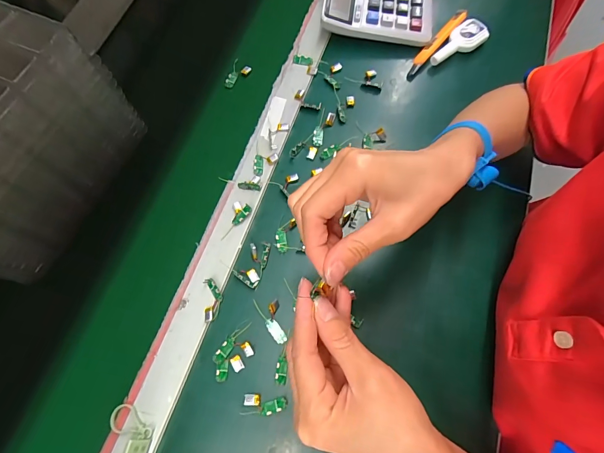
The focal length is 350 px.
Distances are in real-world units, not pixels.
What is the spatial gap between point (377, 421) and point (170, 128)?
172.9 cm

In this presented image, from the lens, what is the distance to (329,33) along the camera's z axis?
49.1 cm

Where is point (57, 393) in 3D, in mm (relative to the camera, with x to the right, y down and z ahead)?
(-302, 206, 430)

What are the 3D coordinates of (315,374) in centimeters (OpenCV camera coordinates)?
(0.8, 8.6, 20.3)

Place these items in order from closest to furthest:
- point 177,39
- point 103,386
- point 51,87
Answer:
point 51,87
point 103,386
point 177,39

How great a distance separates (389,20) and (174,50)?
1.23 metres

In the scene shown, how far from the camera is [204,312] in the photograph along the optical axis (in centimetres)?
37.7

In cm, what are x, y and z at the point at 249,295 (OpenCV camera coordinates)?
(-5.7, 7.5, 37.7)

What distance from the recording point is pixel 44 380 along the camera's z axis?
432mm

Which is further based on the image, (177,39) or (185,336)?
(177,39)

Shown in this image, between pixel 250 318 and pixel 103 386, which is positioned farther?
pixel 103 386

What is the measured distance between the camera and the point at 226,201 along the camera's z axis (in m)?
0.43

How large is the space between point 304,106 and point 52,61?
0.28 meters

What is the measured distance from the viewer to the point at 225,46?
1.47m

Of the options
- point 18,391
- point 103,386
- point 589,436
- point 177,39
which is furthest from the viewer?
point 177,39

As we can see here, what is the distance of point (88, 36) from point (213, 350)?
54.57 inches

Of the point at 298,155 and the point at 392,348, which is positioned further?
the point at 298,155

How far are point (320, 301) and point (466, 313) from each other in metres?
0.22

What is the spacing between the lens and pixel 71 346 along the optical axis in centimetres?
46.7

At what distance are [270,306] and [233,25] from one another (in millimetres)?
1380

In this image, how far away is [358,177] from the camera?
21.2 centimetres

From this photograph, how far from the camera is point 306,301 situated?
0.717ft

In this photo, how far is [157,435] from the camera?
1.111 ft
